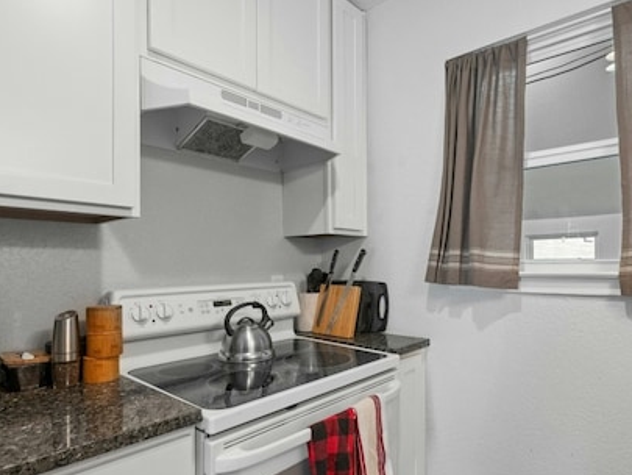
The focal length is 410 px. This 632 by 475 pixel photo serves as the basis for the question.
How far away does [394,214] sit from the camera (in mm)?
1932

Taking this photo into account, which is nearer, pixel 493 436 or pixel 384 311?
pixel 493 436

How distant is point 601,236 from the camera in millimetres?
1368

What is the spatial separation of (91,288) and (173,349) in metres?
0.35

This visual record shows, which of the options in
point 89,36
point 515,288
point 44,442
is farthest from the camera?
point 515,288

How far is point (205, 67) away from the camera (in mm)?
1463

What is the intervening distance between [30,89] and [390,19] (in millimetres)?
1576

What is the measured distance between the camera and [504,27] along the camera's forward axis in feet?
5.29

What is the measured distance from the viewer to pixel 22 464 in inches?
28.7

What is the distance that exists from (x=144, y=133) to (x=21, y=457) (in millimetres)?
1093

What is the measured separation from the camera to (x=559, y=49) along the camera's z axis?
1.53m

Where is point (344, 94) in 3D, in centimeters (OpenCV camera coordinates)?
(15, -67, 197)

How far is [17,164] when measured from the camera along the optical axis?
1.06 meters

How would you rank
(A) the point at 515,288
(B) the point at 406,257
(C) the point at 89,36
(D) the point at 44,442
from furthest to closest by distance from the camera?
(B) the point at 406,257, (A) the point at 515,288, (C) the point at 89,36, (D) the point at 44,442

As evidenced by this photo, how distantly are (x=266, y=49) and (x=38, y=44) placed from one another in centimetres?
78

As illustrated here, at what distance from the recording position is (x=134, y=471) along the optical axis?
2.84 feet

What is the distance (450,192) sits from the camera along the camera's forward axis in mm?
1666

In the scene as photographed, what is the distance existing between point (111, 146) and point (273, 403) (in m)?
0.83

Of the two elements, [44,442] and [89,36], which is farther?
[89,36]

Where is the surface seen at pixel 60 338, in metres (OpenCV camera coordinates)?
(-0.70, 0.29, 1.20)

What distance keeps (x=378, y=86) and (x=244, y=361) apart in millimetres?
1458

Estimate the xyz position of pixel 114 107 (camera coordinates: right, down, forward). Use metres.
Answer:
(-0.54, -0.35, 1.21)

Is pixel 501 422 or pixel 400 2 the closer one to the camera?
pixel 501 422
